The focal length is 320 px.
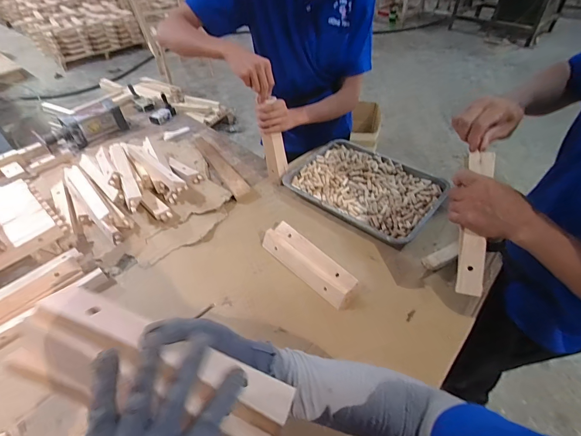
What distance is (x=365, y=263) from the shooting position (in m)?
0.755

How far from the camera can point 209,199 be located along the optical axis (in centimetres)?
90.8

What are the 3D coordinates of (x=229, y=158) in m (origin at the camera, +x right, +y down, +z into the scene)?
(-0.200, -0.196, 1.065)

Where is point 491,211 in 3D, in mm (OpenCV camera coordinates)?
(330, -10, 527)

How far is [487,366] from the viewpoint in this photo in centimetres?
81.1

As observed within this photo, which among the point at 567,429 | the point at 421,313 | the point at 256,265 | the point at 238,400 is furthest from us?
the point at 567,429

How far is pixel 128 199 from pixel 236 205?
274mm

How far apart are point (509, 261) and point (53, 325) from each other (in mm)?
775

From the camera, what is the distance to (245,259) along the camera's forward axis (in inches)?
30.36

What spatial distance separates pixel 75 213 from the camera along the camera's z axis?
0.893 metres

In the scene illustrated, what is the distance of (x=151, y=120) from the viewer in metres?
1.227

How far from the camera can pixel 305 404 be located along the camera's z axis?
333mm

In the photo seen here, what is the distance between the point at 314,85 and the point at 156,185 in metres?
0.551

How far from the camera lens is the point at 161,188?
2.993 feet

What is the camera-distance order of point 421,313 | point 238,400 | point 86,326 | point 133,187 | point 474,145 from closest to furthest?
point 238,400 < point 86,326 < point 474,145 < point 421,313 < point 133,187

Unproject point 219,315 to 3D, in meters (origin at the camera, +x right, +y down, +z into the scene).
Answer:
(-0.152, 0.208, 0.689)

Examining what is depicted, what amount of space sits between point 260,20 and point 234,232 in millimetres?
586

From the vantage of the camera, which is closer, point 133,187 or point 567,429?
point 133,187

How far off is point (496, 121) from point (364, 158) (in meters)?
0.428

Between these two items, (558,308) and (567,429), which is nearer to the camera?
(558,308)

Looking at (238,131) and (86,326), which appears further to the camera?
(238,131)

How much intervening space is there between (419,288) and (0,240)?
3.019 feet

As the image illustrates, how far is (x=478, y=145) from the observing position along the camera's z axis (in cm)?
57.2
